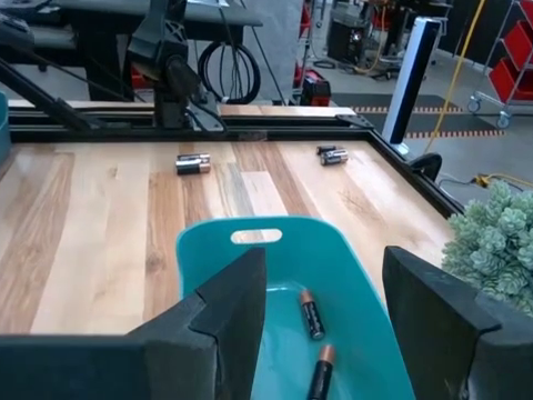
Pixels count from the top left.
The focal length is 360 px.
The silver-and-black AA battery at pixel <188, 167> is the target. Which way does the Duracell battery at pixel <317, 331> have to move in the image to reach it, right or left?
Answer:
left
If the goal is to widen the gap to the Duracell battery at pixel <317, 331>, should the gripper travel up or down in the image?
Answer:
up
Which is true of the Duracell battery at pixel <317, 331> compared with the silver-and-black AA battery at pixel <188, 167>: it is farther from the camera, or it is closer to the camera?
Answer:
closer
